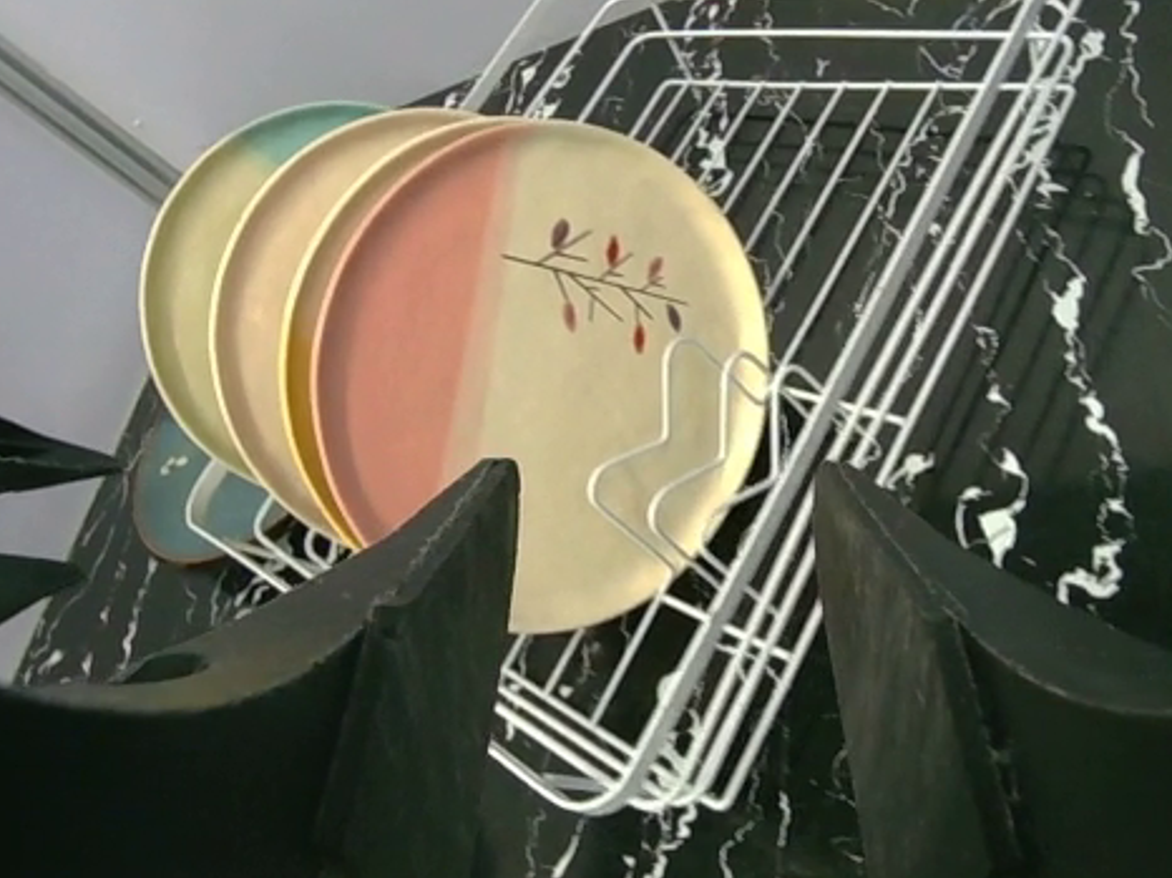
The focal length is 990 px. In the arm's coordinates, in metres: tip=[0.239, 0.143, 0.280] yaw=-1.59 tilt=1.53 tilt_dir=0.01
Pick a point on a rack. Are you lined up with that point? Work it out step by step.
Rack: at (916, 122)
Going straight down, the gripper lands at: (1062, 826)
Gap right in the image ≈ 0.007 m (measured parallel to the ground, though from here the point appears left of the landing spot)
Gap up in the image ≈ 0.352 m
Image right, in the arm's axes = (cos(yaw), sin(yaw)) = (cos(-1.59), sin(-1.59)) = (-0.019, -1.000)
Image up, in the arm's axes = (-sin(yaw), cos(yaw)) = (1.000, -0.019)
Move = gap right × image right + gap up × image up = 0.007 × (-0.019, -1.000) + 0.352 × (1.000, -0.019) = (0.352, -0.014) m
New position = tip + move = (0.239, 0.143) + (0.352, -0.014) = (0.591, 0.129) m
Distance to move = √(0.352² + (-0.014)²) = 0.352 m
Lined up (within 0.02 m)? 0.352 ≥ 0.02, so no
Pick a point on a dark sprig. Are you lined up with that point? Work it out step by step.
Dark sprig: at (607, 277)
Going straight down, the gripper lands at: (1062, 826)
Gap right in the image ≈ -0.114 m
Gap up in the image ≈ 0.208 m
Image right, in the arm's axes = (cos(yaw), sin(yaw)) = (cos(-1.59), sin(-1.59)) = (-0.019, -1.000)
Image up, in the arm's axes = (-sin(yaw), cos(yaw)) = (1.000, -0.019)
Move = gap right × image right + gap up × image up = -0.114 × (-0.019, -1.000) + 0.208 × (1.000, -0.019) = (0.210, 0.110) m
New position = tip + move = (0.239, 0.143) + (0.210, 0.110) = (0.449, 0.253) m
Distance to move = √(0.210² + 0.110²) = 0.237 m
Lined up (within 0.02 m)? 0.237 ≥ 0.02, so no
